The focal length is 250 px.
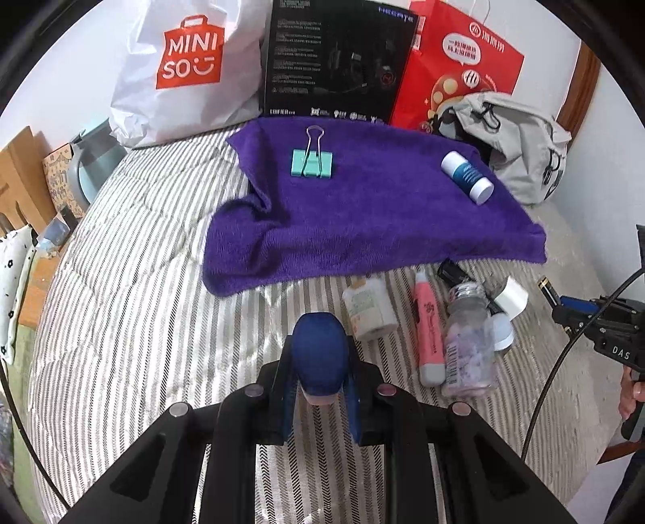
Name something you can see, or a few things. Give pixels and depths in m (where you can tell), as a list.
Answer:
- pink tube (429, 331): 0.155 m
- black box (335, 61)
- clear pill bottle (468, 347)
- red bag (456, 69)
- teal binder clip (313, 162): 0.237 m
- white roll (369, 310): 0.142 m

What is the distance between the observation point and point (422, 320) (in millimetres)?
161

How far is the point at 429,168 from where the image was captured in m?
0.297

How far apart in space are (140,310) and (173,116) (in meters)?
0.268

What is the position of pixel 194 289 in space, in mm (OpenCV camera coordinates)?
(-91, 7, 164)

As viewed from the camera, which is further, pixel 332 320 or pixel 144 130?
pixel 144 130

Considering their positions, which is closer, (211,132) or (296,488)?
(296,488)

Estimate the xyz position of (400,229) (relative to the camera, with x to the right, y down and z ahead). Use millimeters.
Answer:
(59, -35, 167)

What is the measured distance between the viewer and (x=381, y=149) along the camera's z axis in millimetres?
296

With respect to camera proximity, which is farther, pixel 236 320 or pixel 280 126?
pixel 280 126

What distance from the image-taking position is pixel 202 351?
14.1 cm

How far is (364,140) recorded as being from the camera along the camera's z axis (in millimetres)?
288

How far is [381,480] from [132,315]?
0.202 metres

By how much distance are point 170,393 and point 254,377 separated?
0.057 m

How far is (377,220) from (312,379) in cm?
16.7

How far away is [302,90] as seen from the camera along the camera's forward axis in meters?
0.297

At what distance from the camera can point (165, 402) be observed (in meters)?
0.118

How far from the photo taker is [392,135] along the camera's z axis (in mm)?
290
